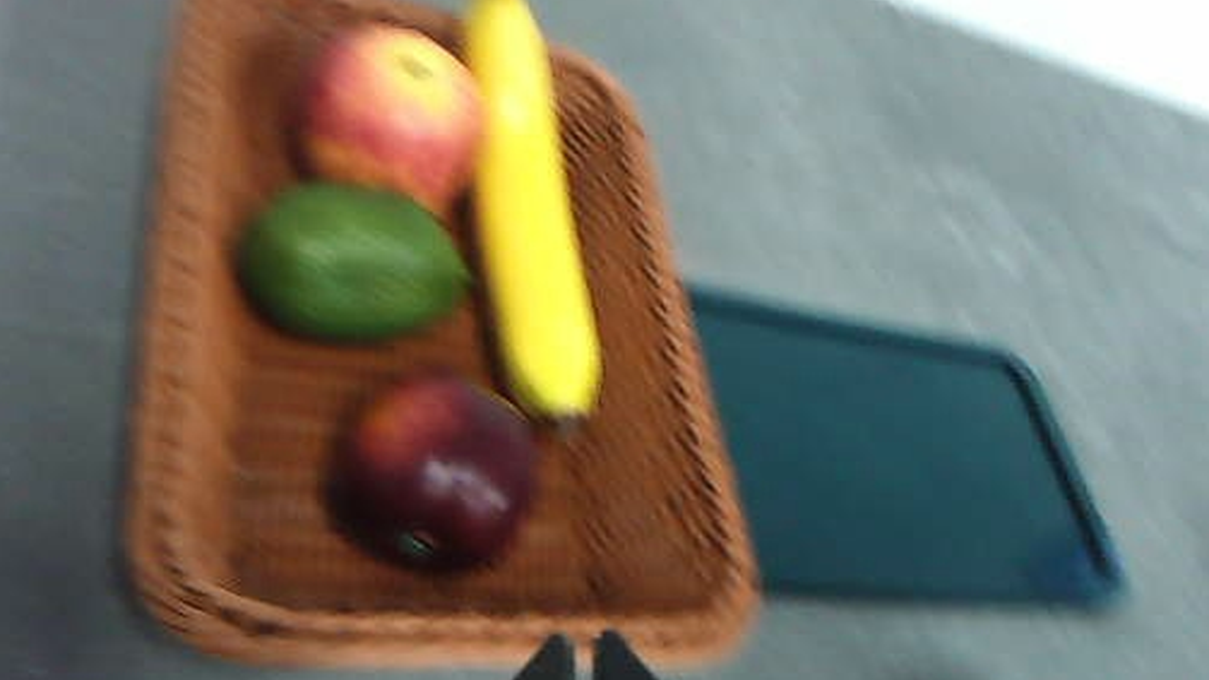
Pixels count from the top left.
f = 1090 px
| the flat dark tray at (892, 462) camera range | 52.7 cm |
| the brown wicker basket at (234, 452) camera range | 36.0 cm |
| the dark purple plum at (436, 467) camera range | 33.7 cm |
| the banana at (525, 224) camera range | 42.4 cm |
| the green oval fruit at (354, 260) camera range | 36.9 cm |
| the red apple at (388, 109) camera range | 39.6 cm |
